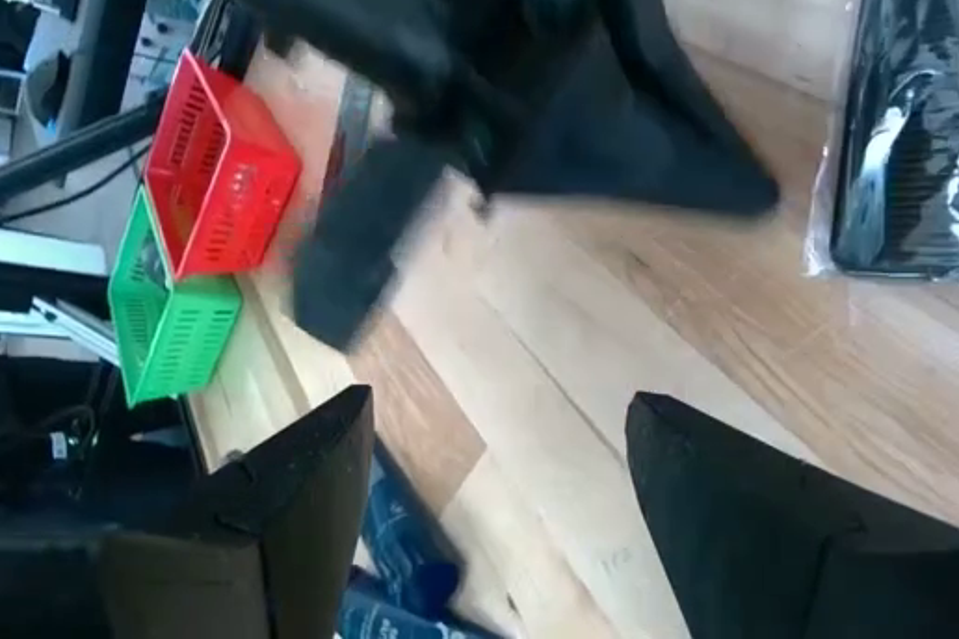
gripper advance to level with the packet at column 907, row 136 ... 2.4 inches
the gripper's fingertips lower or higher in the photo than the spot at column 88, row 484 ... Higher
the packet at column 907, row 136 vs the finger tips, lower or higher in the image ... Higher
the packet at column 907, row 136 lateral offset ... Right by 4.2 inches
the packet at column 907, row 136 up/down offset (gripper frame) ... Up by 1.7 inches
